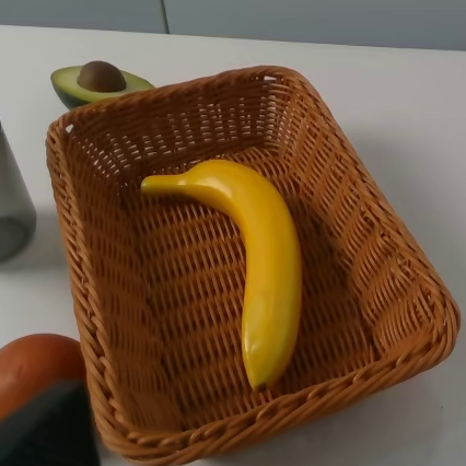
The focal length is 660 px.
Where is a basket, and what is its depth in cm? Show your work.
Position in the image: (399, 280)
Edges: (72, 298), (403, 223)
Size in pixels = sqrt((403 - 72)^2 + (298 - 223)^2) = 339 px
True size: about 20.5 cm
Depth = focal length * true size / size in pixels = 660 * 20.5 / 339 = 39.9 cm
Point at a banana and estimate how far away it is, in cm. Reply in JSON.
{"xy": [258, 258], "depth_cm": 42.2}
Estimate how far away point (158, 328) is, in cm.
43.1
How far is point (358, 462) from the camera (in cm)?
38.8
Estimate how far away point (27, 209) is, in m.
0.482
